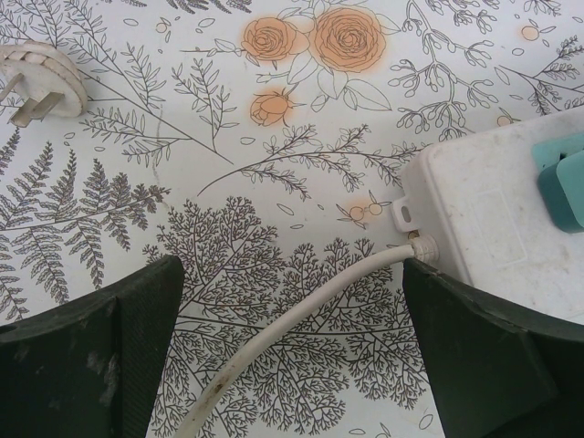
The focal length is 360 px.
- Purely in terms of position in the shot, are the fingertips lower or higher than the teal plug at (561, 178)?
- In the shot, the fingertips appear lower than the teal plug at (561, 178).
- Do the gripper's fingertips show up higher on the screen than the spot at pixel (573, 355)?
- Yes.
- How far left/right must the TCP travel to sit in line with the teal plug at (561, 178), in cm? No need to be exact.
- Looks like 10 centimetres to the right.
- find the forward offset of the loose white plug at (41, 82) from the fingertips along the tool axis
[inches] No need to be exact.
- 3 inches from the fingertips.
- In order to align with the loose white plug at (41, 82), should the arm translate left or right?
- Left, that's it.
